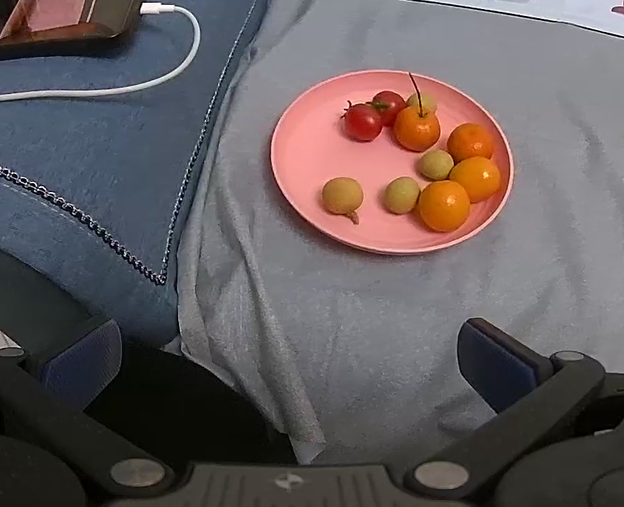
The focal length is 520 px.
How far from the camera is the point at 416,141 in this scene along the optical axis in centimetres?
41.6

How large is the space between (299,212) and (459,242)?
0.116 meters

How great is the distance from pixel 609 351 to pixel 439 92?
268 mm

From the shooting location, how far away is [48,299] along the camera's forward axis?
267mm

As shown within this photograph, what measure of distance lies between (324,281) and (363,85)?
7.78 inches

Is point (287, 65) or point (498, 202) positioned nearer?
point (498, 202)

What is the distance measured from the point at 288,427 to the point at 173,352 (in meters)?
0.092

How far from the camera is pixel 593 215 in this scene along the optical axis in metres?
0.389

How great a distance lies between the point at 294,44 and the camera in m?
0.492

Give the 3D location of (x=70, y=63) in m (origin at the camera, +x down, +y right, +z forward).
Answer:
(-0.118, -0.153, 0.287)

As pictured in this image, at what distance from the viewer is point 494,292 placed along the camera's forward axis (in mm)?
361

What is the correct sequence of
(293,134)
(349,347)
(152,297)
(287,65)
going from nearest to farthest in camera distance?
1. (152,297)
2. (349,347)
3. (293,134)
4. (287,65)

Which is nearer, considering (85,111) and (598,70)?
(85,111)

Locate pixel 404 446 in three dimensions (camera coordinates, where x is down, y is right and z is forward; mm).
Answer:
(125, 60, 316)

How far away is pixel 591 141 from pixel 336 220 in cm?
26.3

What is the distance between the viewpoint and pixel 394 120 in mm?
434

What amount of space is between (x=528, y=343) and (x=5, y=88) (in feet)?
1.263

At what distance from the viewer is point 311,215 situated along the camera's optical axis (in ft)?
1.280

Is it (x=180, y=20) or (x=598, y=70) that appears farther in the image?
(x=598, y=70)

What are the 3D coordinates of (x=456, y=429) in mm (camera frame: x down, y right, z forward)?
(116, 94, 318)

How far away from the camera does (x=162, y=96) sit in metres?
0.325

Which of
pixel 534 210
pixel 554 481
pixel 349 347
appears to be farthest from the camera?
pixel 534 210

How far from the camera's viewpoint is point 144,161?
31.1cm
